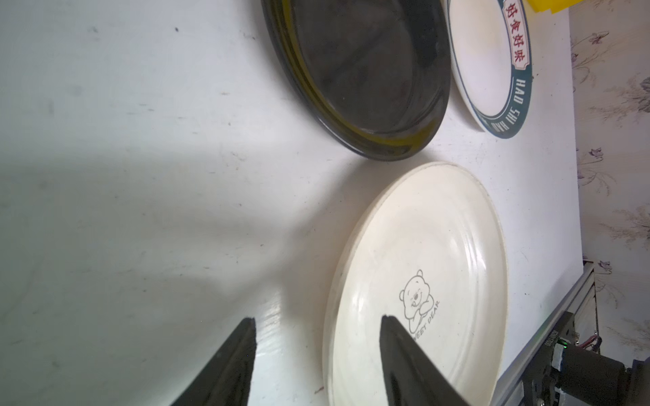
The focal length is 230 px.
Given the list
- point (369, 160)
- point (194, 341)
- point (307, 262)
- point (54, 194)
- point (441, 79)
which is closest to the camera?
point (54, 194)

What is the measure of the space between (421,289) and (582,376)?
0.323m

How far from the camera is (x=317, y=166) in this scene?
13.1cm

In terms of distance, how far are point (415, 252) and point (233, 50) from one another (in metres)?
0.166

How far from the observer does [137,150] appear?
9.0cm

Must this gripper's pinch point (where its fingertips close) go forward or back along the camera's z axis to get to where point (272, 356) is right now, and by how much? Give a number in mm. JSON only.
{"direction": "forward", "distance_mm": 23}

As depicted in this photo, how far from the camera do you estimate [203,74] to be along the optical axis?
10.2 centimetres

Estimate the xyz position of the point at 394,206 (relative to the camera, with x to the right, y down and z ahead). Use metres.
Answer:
(0.052, 0.004, 0.161)

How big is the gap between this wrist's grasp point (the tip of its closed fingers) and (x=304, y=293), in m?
0.034

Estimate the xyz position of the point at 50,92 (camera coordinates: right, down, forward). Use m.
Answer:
(-0.092, -0.035, 0.078)

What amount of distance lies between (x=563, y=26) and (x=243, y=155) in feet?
2.042

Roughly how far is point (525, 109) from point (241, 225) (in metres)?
0.325

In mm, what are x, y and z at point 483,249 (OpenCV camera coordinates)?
(146, 41, 205)

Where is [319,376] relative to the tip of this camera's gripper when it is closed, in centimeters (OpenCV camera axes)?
(0.0, 4.4, 3.8)

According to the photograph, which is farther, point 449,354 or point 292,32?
point 449,354

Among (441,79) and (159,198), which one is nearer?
(159,198)

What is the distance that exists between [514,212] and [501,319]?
143 mm

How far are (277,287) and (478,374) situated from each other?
20.2 centimetres

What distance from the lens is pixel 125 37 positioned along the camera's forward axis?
0.088 m

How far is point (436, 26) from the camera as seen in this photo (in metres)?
0.173

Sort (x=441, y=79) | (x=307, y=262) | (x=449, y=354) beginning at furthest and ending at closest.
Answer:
(x=449, y=354) → (x=441, y=79) → (x=307, y=262)

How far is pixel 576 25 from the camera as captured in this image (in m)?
0.484

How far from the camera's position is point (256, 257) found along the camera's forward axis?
0.114 m

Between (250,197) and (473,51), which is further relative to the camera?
(473,51)

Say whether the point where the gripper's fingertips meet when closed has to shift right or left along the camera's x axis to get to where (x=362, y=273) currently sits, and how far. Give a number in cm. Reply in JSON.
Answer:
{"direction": "right", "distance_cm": 2.8}

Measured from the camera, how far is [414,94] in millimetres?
166

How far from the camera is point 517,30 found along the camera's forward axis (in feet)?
0.856
